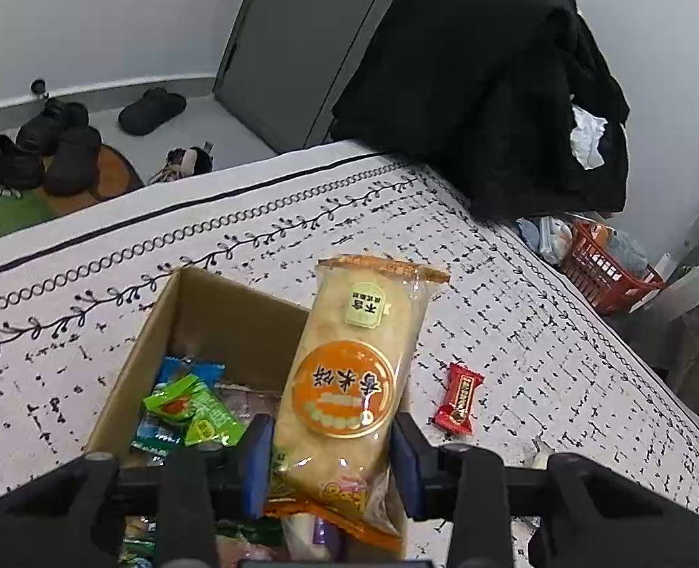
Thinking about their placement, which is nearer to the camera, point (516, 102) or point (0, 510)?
point (0, 510)

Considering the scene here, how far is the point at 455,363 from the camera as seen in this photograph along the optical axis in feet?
1.474

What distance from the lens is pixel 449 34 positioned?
592 mm

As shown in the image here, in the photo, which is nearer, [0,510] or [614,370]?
[0,510]

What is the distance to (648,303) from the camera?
0.731m

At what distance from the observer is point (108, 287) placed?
0.371m

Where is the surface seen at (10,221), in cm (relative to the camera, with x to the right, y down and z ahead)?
(-72.6, -14.2, 89.8)

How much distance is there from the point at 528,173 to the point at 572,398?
343 millimetres

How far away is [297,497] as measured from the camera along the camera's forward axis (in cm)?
12.7

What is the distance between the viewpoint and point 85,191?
106.1 cm

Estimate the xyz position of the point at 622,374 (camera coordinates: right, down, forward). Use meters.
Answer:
(0.348, 0.111, 0.565)

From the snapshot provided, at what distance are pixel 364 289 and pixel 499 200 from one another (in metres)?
0.559

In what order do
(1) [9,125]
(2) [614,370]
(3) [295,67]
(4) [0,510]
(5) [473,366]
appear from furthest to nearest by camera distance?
(3) [295,67] → (1) [9,125] → (2) [614,370] → (5) [473,366] → (4) [0,510]

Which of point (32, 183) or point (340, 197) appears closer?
point (340, 197)

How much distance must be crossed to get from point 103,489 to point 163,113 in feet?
4.925

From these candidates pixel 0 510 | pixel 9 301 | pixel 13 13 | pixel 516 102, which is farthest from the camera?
pixel 13 13

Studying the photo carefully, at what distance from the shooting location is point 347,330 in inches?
5.64

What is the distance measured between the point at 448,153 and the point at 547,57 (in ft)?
0.651

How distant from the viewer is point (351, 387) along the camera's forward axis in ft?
0.443

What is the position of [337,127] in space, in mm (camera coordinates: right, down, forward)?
(-18, -250, 776)

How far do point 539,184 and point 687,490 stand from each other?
483mm

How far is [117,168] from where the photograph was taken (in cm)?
116.5

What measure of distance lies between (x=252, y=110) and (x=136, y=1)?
540mm
